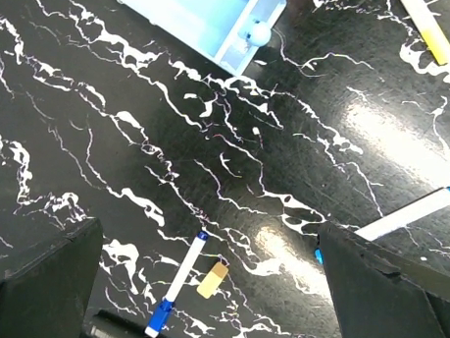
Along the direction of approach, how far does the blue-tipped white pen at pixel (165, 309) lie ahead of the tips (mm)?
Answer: Roughly 57 millimetres ahead of the tips.
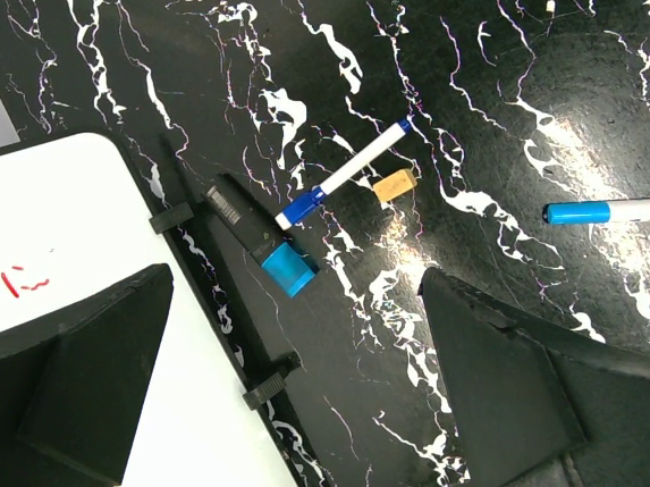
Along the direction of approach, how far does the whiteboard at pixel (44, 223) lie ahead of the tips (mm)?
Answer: Roughly 103 millimetres ahead of the tips.
